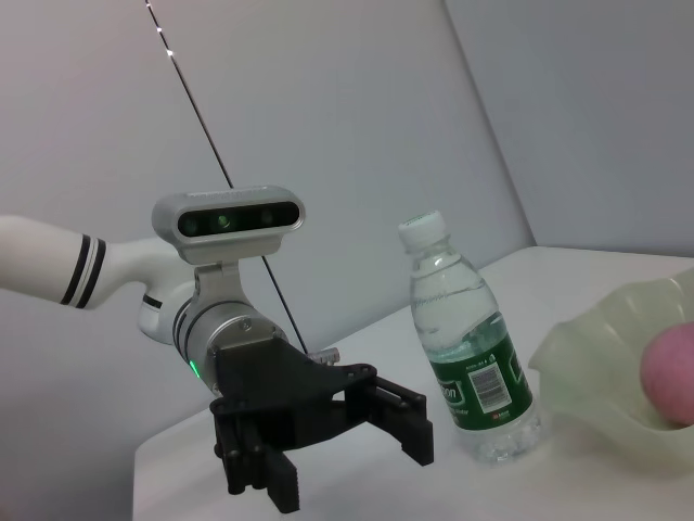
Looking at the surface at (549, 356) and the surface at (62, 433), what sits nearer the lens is the surface at (549, 356).
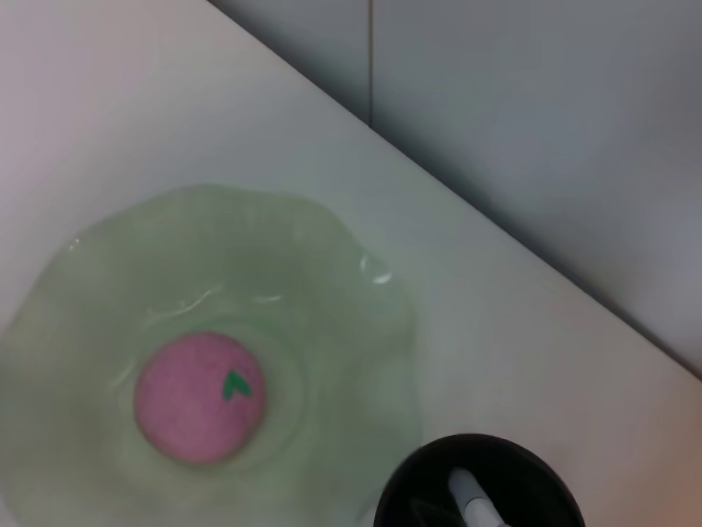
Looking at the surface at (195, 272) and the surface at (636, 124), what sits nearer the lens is the surface at (636, 124).
